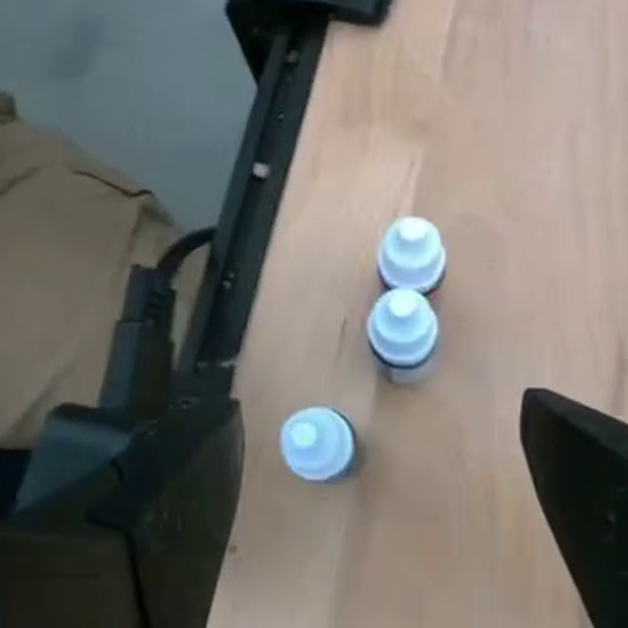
the black frame rail near [266, 153] L/R of the gripper - left
the black frame rail near [266, 153] approach-axis distance ahead of gripper - 11.5 centimeters
Aim at the black frame rail near [266, 153] image vertical direction - up
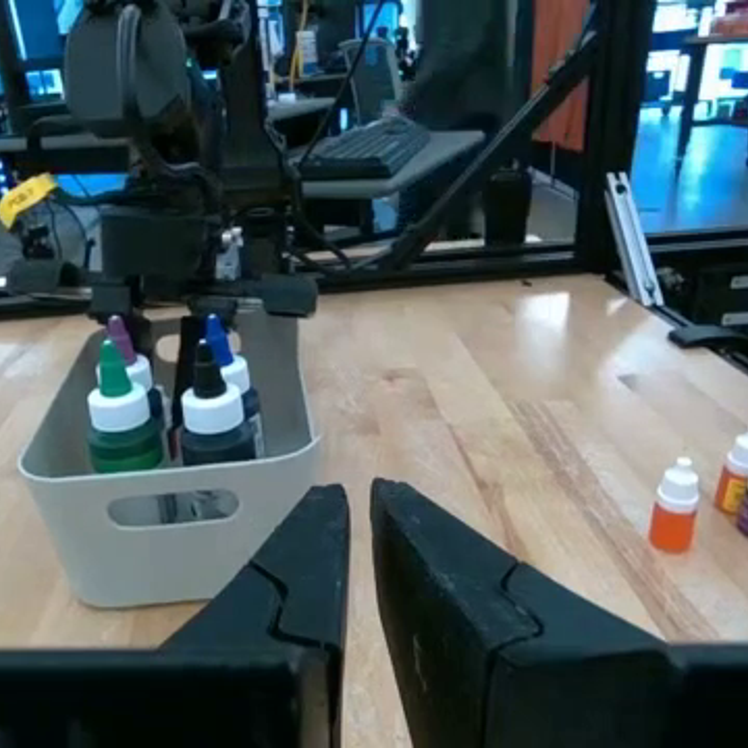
the green-tipped bottle near [117, 404] L/R of the gripper - left
the green-tipped bottle near [117, 404] approach-axis distance ahead of gripper - 17.7 centimeters
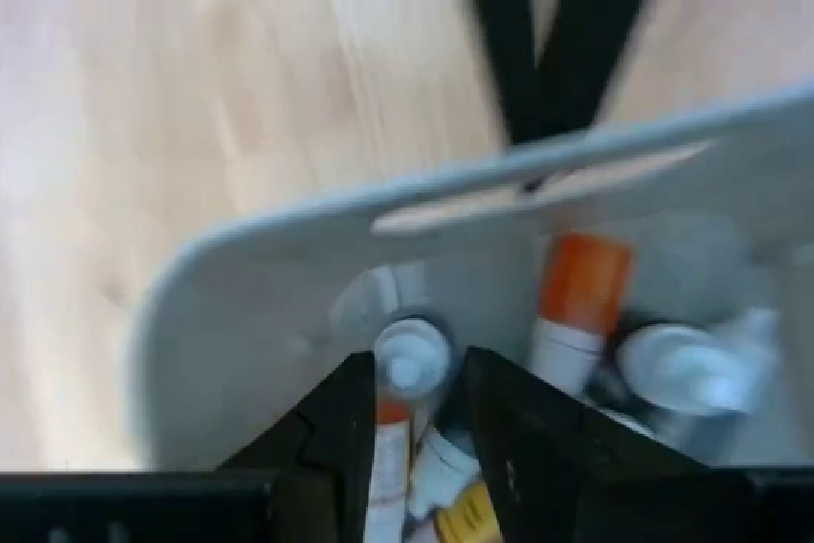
the small white-capped food coloring bottle near [412, 355] approach-axis distance ahead of gripper - 1.2 centimeters
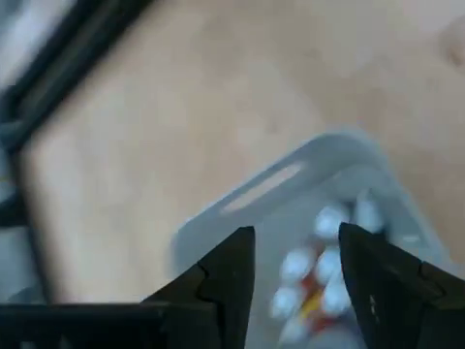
the tray near [244, 194] approach-axis distance ahead of gripper - 13.0 centimeters
